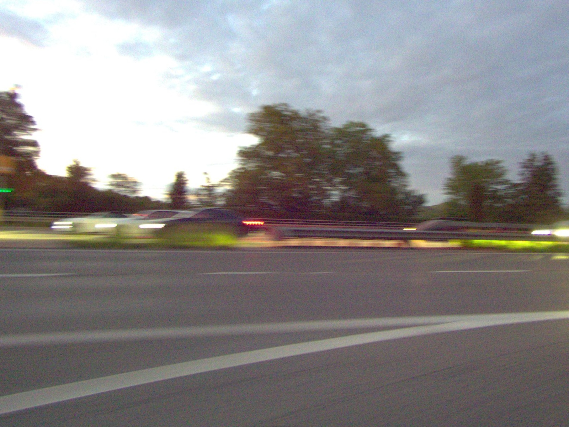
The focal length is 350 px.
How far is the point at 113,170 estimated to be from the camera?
3991 cm

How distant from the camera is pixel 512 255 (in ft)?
42.8

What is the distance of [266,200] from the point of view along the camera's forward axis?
40732 millimetres

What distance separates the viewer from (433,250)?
44.4 ft

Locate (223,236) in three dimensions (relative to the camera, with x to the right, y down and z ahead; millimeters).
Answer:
(-2274, 810, 13030)

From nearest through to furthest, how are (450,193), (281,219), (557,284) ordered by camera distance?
(557,284) < (281,219) < (450,193)

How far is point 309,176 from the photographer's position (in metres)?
35.4

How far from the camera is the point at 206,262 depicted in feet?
29.5

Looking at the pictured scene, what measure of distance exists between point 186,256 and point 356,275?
4748 millimetres

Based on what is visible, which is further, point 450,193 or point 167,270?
point 450,193

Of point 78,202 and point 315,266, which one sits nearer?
point 315,266

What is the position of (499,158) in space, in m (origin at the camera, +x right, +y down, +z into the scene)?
(30.17, -7.40, 49.86)

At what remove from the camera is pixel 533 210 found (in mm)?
46127

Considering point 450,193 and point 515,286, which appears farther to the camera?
point 450,193

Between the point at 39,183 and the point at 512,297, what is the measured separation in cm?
3506

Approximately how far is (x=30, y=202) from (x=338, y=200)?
36.9 meters

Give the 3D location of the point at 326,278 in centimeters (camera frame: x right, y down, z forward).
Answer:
(91, 133, 749)

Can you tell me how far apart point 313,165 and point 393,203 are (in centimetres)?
1114

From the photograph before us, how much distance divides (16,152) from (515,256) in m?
33.1

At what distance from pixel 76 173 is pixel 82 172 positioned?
65 centimetres

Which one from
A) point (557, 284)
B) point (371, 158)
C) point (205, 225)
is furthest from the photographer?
point (371, 158)

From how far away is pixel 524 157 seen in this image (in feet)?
158

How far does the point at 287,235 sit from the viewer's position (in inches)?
506
